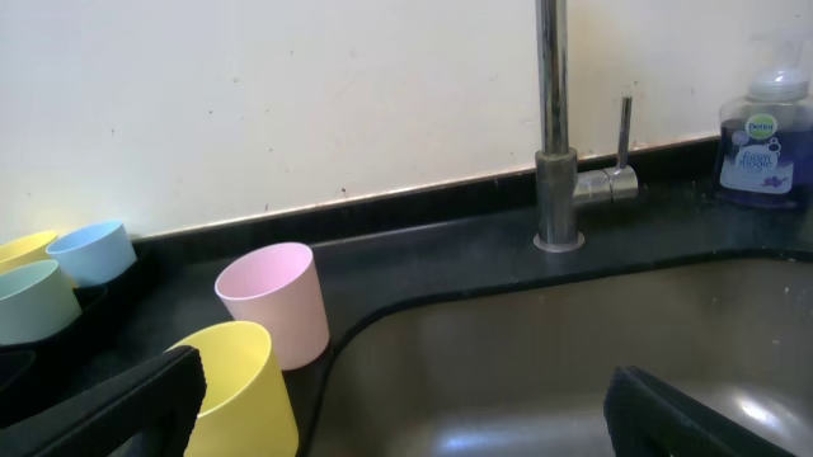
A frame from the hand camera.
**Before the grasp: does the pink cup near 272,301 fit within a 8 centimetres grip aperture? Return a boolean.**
True

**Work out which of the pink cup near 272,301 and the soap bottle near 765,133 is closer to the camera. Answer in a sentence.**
The pink cup is nearer the lens.

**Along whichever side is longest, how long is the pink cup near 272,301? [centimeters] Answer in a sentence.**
That's around 9.9 centimetres.

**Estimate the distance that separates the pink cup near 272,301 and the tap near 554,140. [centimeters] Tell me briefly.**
Roughly 27.2 centimetres in a straight line.

